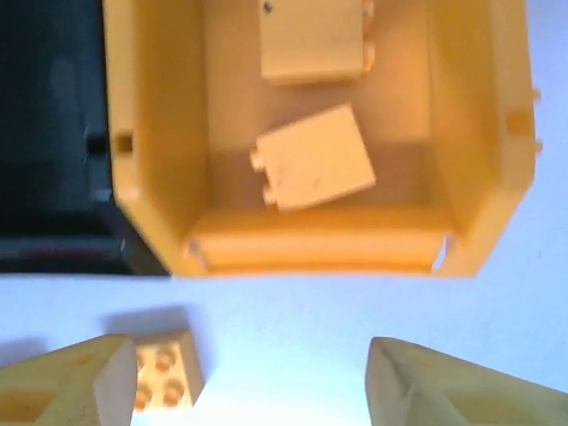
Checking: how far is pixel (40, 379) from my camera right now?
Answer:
0.071 meters
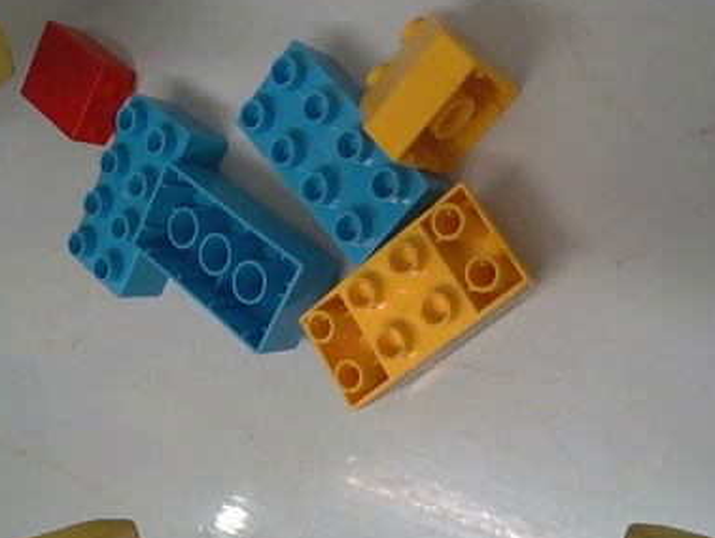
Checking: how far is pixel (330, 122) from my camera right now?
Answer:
0.211 meters
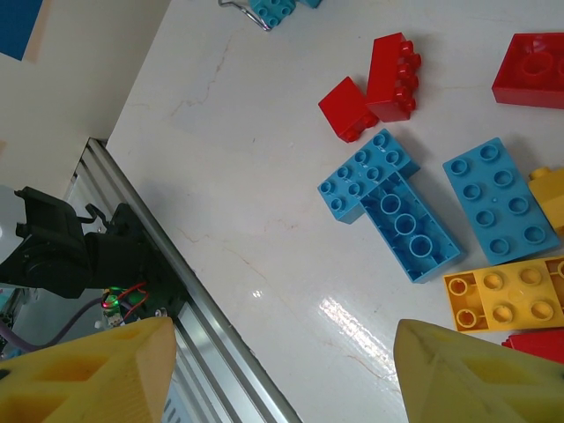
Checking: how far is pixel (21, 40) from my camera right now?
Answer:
0.486 meters
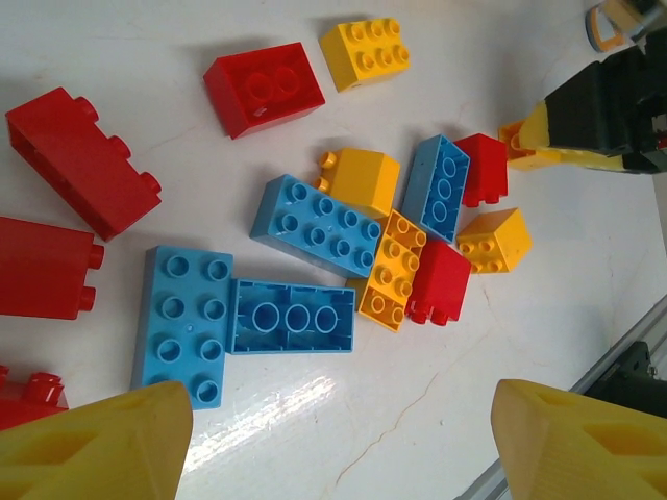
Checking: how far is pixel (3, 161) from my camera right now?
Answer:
0.146 meters
